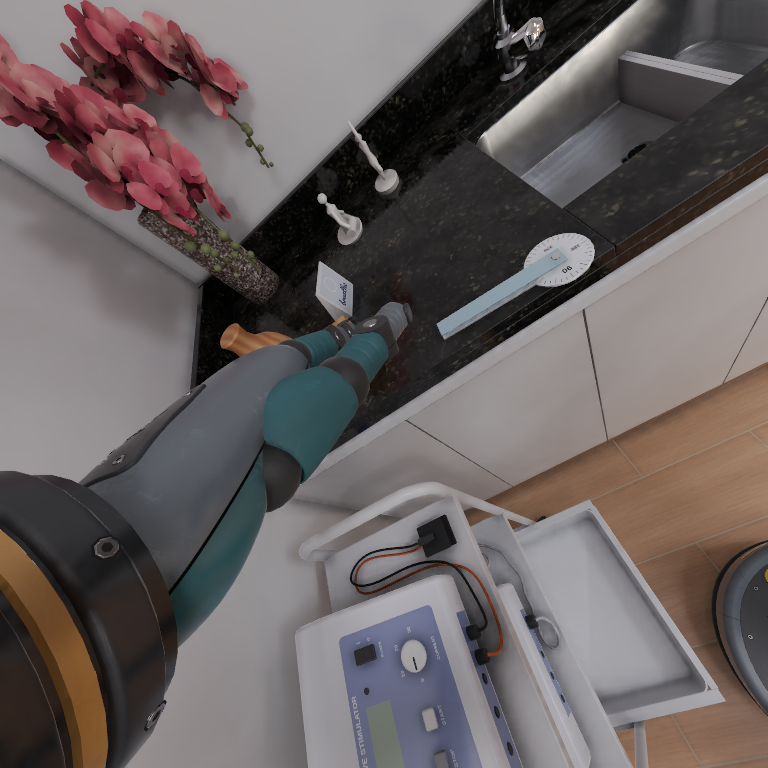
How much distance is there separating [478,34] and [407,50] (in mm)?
139

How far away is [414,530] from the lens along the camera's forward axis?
1.820 ft

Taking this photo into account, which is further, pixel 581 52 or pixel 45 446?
pixel 581 52

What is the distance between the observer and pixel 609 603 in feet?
2.845

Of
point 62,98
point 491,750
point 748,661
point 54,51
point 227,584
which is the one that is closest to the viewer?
point 227,584

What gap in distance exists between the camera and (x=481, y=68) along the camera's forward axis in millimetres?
687

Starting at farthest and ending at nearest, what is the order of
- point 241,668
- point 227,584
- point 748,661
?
point 748,661 → point 241,668 → point 227,584

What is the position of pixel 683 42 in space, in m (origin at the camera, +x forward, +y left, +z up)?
(0.621, -0.555, 0.633)

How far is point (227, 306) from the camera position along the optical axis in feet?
2.943

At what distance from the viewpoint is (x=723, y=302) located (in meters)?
0.612

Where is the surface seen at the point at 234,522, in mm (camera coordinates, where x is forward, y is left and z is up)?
(75, 34, -31)

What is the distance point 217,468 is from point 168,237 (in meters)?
0.754

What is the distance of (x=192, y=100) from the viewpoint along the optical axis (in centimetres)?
61.7

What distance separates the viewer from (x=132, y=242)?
76.4 cm

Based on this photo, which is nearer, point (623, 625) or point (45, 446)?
point (45, 446)

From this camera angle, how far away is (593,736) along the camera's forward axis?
0.548 meters

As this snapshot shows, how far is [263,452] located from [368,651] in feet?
1.469

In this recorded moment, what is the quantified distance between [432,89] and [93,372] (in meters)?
0.827

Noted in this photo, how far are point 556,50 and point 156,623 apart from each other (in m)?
0.889

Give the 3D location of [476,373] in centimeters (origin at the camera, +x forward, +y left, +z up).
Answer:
(50.0, -13.8, 1.6)

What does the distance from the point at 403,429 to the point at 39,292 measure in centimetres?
63.1

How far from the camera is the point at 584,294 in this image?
1.429 ft

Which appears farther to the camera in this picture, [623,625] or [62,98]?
[623,625]
